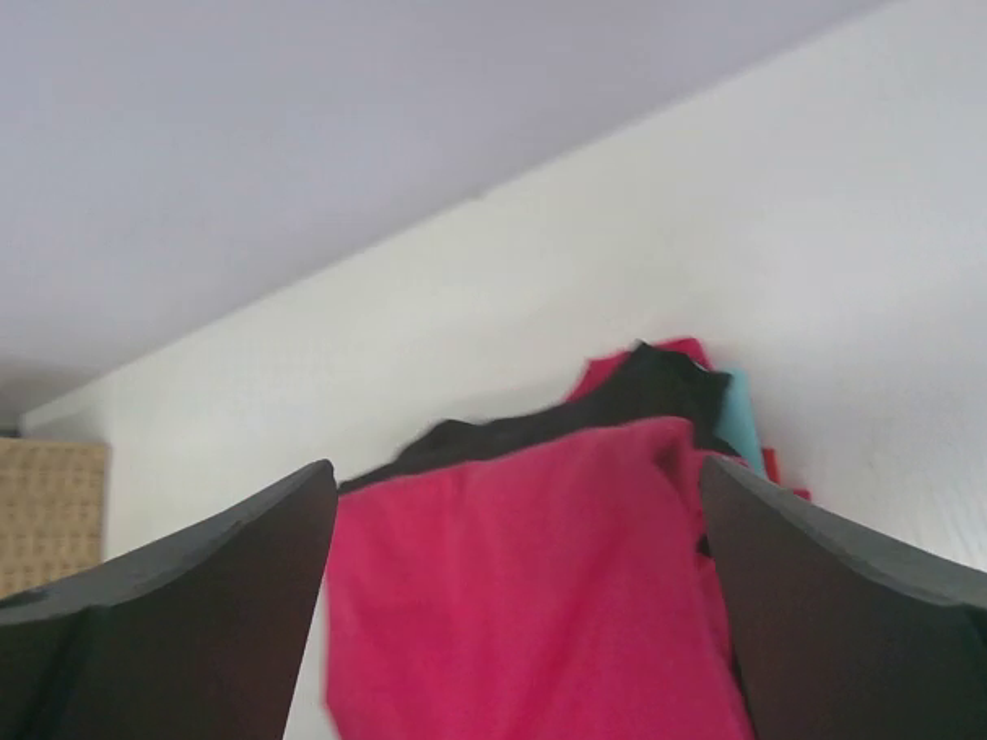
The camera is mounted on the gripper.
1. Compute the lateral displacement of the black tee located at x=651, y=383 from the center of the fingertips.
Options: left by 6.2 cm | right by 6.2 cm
right by 6.2 cm
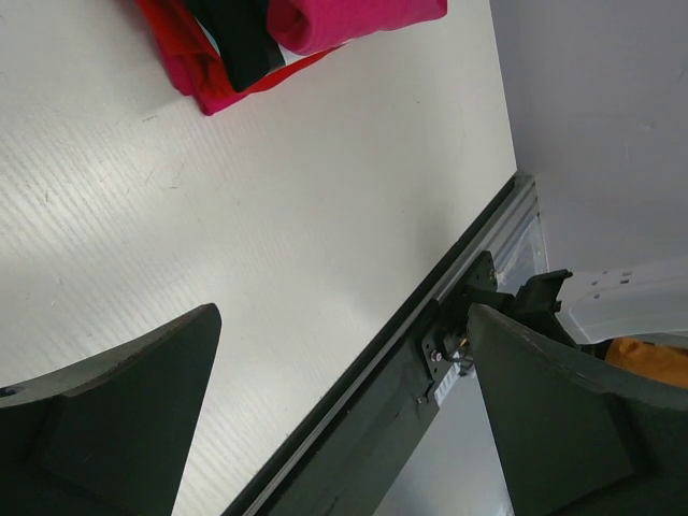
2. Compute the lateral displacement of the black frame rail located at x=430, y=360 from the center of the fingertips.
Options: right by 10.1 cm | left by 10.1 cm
right by 10.1 cm
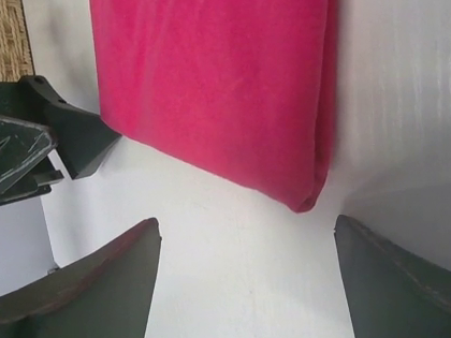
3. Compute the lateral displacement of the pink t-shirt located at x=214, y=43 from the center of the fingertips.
left by 1.4 cm
